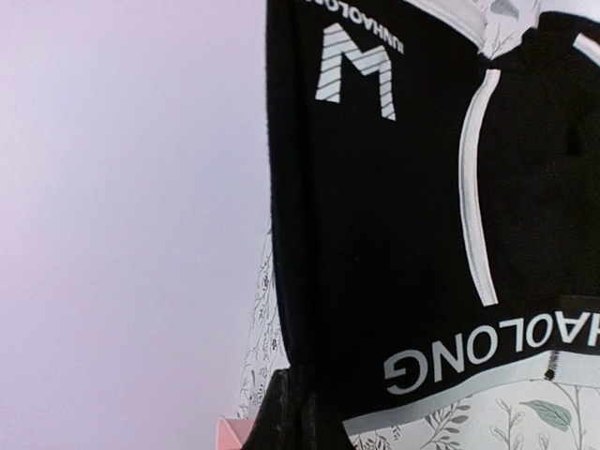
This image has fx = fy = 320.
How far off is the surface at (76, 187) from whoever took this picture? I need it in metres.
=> 0.35 metres.
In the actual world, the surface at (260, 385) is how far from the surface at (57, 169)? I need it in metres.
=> 0.41 metres.
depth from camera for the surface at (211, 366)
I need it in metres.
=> 0.46 metres.
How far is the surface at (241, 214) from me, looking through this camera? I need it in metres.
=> 0.47 metres.
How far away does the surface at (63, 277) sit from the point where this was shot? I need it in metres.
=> 0.35 metres.
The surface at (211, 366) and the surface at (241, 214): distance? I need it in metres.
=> 0.25 metres.
